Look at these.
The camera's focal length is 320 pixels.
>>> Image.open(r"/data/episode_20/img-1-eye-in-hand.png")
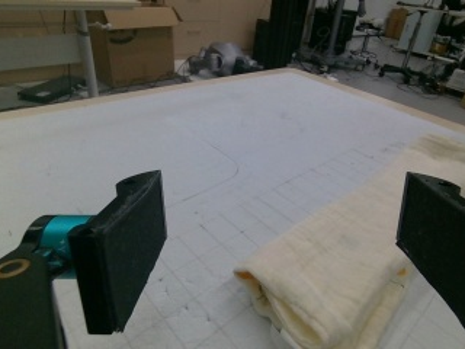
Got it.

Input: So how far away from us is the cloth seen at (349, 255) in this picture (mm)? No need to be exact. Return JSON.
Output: {"result_mm": 199}
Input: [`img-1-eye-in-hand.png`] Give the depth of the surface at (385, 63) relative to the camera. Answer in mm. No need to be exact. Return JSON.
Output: {"result_mm": 3683}
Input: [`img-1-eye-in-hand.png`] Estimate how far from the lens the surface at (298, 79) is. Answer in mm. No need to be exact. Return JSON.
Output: {"result_mm": 595}
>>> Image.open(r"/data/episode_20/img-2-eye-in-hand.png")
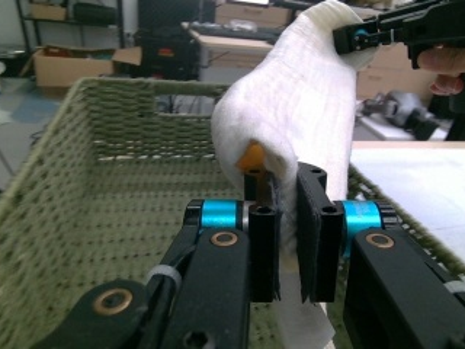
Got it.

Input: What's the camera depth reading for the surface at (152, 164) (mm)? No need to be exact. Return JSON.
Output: {"result_mm": 451}
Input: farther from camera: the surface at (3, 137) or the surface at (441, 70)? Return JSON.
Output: {"result": "surface at (3, 137)"}
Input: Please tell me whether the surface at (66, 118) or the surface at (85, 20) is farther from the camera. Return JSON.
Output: {"result": "surface at (85, 20)"}
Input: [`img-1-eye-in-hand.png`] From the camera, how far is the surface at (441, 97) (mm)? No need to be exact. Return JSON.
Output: {"result_mm": 2942}
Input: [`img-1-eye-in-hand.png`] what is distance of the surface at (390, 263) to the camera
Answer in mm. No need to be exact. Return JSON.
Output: {"result_mm": 188}
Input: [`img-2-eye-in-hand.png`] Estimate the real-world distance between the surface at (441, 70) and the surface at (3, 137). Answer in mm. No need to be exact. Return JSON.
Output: {"result_mm": 2212}
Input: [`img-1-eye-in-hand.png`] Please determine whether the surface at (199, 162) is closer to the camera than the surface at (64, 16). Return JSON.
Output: {"result": true}
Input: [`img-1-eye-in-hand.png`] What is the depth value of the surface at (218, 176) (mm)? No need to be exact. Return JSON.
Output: {"result_mm": 295}
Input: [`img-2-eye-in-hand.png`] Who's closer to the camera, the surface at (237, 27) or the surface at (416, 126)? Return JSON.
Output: {"result": "surface at (237, 27)"}
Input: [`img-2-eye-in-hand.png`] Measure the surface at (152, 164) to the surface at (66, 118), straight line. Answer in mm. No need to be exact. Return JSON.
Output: {"result_mm": 147}
